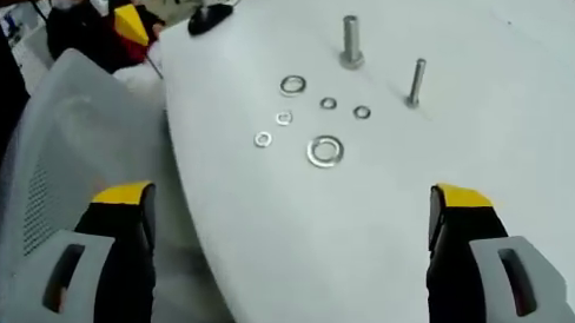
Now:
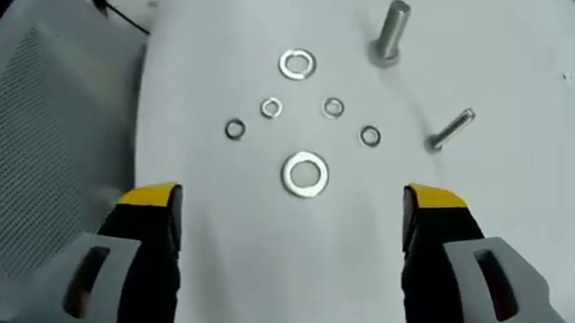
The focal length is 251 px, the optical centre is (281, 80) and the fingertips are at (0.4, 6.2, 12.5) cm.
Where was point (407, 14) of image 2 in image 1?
[356, 22]
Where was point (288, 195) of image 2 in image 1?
[317, 169]
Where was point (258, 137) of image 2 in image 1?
[281, 139]
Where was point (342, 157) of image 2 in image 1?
[347, 132]
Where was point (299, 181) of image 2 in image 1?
[322, 157]
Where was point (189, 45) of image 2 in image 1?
[203, 98]
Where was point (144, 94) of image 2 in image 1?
[176, 141]
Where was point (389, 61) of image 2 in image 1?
[358, 62]
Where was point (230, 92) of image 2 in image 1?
[247, 119]
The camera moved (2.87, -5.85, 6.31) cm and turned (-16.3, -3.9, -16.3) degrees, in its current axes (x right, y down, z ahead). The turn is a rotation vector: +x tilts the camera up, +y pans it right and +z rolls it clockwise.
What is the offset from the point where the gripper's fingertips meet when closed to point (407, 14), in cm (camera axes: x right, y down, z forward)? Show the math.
Same point in image 1: (356, 22)
Lens distortion: too large to triangulate
Depth ≈ 18.3 cm
Right of the camera ≈ 10.3 cm
Down from the camera ≈ -5.4 cm
From the fingertips = (right, down, depth) − fingertips = (10.3, -5.4, 18.3) − (0.4, 6.2, 12.5) = (9.9, -11.6, 5.8) cm
Would the fingertips close on that exact spot? no
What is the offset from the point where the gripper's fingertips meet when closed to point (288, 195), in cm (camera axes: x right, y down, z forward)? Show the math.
Same point in image 1: (317, 169)
Lens distortion: small
Corrected for the turn = (317, 169) rotated by (16.3, 3.9, 16.3) degrees = (316, 104)
Disparity in y = 104 − 195 = -91 px
Pixels from centre = 104 − 80 = 24 px
Depth = (focal length × move down − pixels from centre × move ahead) ÷ disparity = (251 × (-5.85) − 24 × 6.31) ÷ (-91) = (-1468.35 − 151.44) ÷ (-91) = -1619.79 ÷ (-91) = 17.8 cm
Right of the camera ≈ 0.5 cm
Down from the camera ≈ 8.8 cm
From the fingertips = (right, down, depth) − fingertips = (0.5, 8.8, 17.8) − (0.4, 6.2, 12.5) = (0.1, 2.6, 5.3) cm
Would the fingertips close on that exact spot? no
